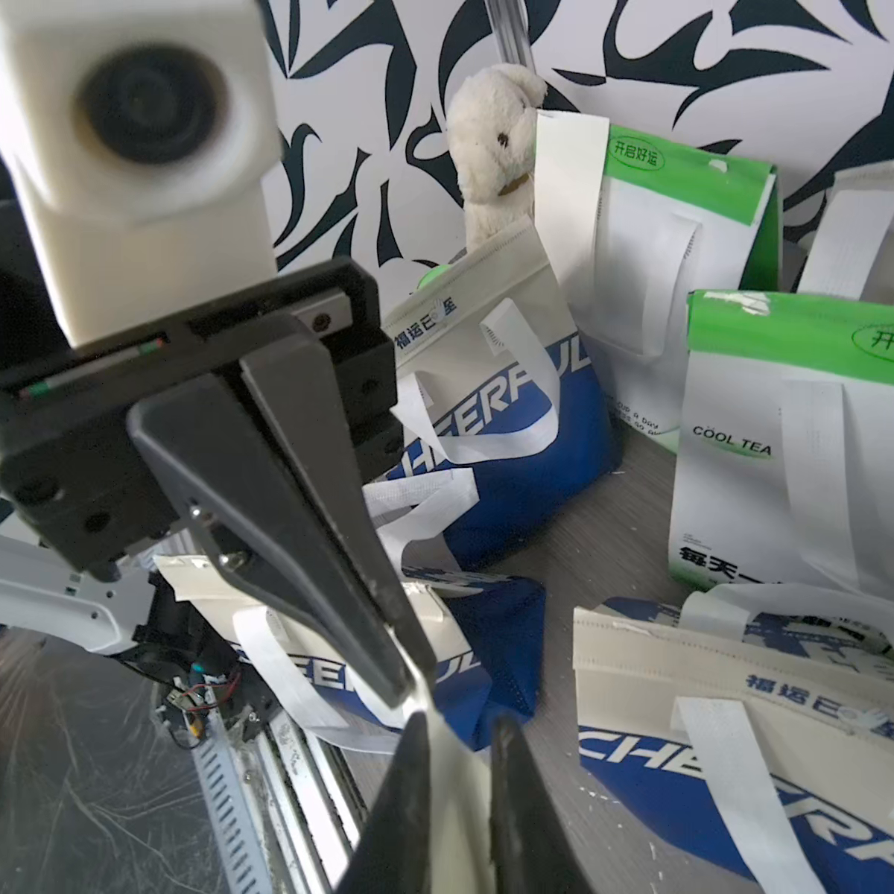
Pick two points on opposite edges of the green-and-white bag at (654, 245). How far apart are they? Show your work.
Physical span ≈ 22.5 cm
Edge pixels: (642, 431), (662, 139)
Span in pixels = √((662 - 642)² + (431 - 139)²) = 293 px
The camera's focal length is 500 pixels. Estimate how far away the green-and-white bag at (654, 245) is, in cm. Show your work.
Distance = focal length · physical span / span in pixels = 500 · 22.5 / 293 = 38.4 cm
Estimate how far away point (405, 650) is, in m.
0.111
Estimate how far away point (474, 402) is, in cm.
40.4
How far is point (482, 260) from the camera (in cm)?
35.1
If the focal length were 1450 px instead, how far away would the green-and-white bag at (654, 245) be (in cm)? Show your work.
Distance = focal length · physical span / span in pixels = 1450 · 22.5 / 293 = 111.3 cm
